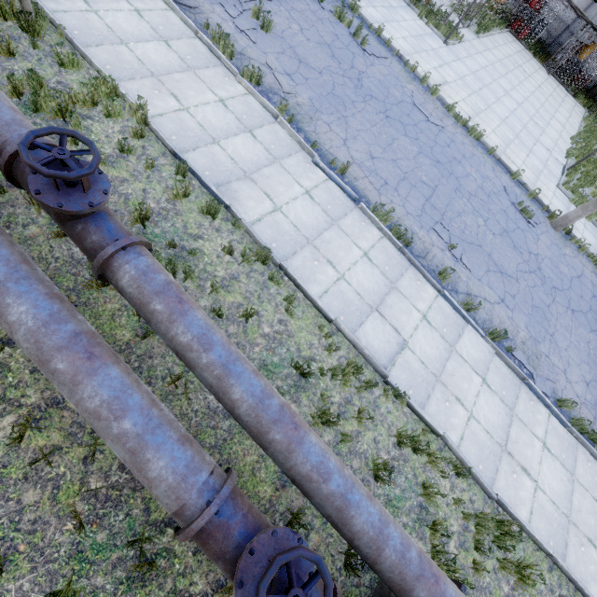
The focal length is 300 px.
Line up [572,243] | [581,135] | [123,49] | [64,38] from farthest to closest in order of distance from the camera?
[581,135] > [572,243] > [123,49] > [64,38]

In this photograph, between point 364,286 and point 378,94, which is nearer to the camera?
point 364,286

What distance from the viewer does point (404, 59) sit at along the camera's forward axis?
12.6 metres

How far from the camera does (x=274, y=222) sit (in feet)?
20.5

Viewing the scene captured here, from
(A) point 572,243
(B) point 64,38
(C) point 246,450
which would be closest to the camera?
(C) point 246,450

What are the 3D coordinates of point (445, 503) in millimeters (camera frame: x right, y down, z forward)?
(2594, 3615, 5270)

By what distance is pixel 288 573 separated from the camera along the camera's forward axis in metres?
2.34

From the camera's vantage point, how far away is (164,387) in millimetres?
4227

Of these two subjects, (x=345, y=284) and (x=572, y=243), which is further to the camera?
(x=572, y=243)

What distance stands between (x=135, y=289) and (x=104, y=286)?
142 centimetres

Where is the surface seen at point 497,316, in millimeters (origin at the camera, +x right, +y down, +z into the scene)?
(5416, 495, 8117)

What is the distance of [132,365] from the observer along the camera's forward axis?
418 cm

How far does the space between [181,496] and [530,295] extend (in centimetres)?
1068

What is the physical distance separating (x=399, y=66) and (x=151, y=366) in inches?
576

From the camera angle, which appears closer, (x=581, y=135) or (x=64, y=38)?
(x=64, y=38)

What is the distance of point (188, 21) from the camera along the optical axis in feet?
24.9

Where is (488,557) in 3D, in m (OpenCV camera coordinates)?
(3.30, 4.50, 5.19)

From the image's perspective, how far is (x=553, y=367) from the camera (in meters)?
8.23

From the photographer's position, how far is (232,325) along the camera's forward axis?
5.00 m

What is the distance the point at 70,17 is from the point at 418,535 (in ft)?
39.1

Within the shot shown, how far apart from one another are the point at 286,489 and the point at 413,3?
75.0 feet

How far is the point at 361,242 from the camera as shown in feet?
23.3

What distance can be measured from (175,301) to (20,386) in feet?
7.19
